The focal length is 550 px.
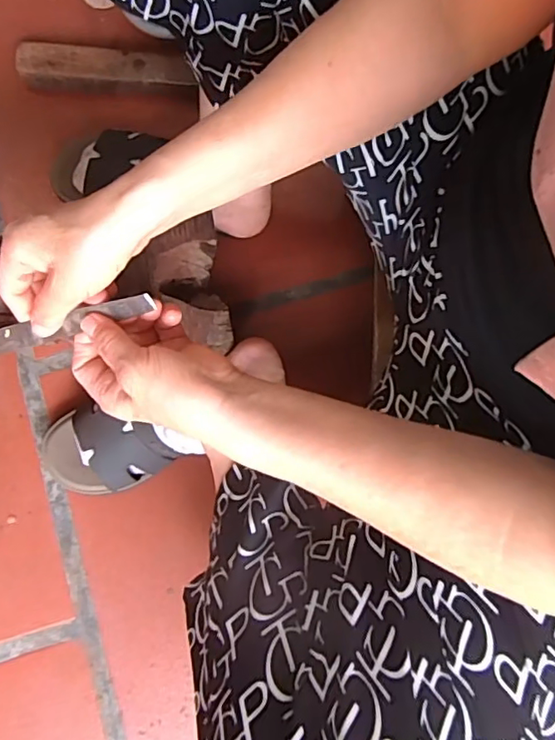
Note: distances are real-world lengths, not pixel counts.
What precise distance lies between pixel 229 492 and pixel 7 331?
0.674 feet

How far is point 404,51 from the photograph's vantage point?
11.11 inches

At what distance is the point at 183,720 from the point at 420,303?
452 millimetres

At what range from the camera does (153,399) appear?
1.084 ft

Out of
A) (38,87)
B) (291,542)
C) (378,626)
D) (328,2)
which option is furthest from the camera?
(38,87)

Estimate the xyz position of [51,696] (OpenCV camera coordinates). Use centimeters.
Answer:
(-22.1, 30.5, 54.5)

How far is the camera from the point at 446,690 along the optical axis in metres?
0.338

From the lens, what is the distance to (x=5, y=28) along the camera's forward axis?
1.900ft

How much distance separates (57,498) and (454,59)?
50.9 centimetres

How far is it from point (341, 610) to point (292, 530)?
0.218 feet

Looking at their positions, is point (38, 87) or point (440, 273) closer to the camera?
point (440, 273)

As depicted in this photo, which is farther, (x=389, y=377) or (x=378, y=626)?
(x=389, y=377)

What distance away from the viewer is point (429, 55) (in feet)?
0.941

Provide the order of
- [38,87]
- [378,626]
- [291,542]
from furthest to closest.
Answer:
[38,87], [291,542], [378,626]

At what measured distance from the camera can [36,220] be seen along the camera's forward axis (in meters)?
0.307

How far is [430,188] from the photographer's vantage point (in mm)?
381

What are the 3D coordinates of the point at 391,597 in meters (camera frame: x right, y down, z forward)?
(0.064, 0.132, 0.363)

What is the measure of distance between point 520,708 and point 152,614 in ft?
1.117

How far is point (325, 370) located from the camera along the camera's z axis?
60.7 cm

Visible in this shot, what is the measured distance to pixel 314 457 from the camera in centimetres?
32.5

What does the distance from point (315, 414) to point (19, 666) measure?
16.79 inches

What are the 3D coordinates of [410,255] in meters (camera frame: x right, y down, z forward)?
(0.093, -0.088, 0.408)
